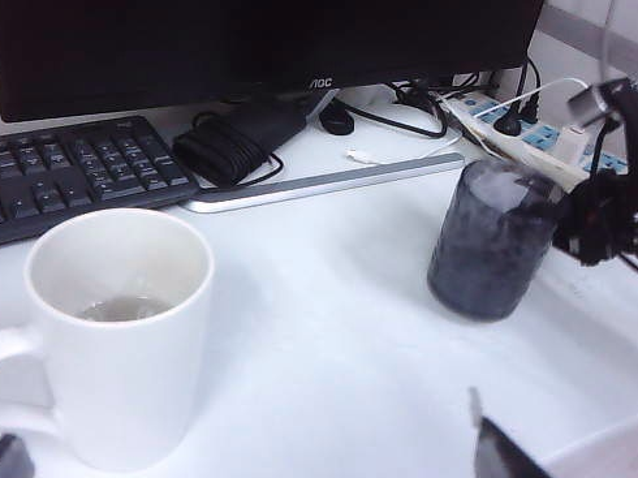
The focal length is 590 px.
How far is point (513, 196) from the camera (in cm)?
41.7
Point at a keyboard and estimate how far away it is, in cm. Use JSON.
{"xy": [20, 188], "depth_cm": 46.5}
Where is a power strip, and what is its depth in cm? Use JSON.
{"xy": [529, 136], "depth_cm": 77.6}
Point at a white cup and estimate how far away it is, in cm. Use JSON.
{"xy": [125, 339], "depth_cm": 25.1}
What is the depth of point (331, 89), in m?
0.565
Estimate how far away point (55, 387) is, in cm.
28.3
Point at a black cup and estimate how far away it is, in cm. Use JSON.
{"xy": [488, 241], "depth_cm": 39.9}
